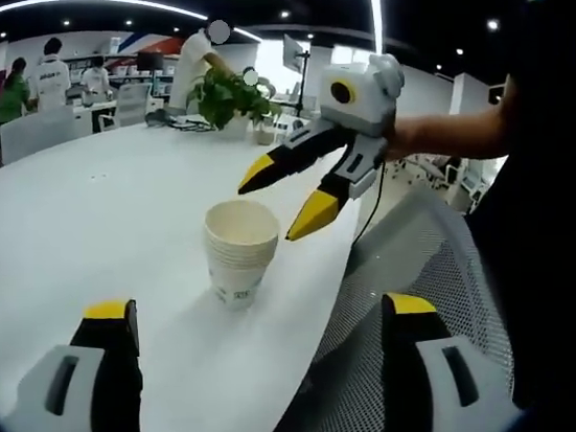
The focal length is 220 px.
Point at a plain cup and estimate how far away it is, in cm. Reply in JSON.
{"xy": [239, 226], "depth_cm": 23.4}
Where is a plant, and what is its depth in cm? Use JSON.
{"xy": [224, 97], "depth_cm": 75.8}
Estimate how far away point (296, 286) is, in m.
0.284
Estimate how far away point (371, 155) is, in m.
0.184
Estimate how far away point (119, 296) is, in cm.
21.8
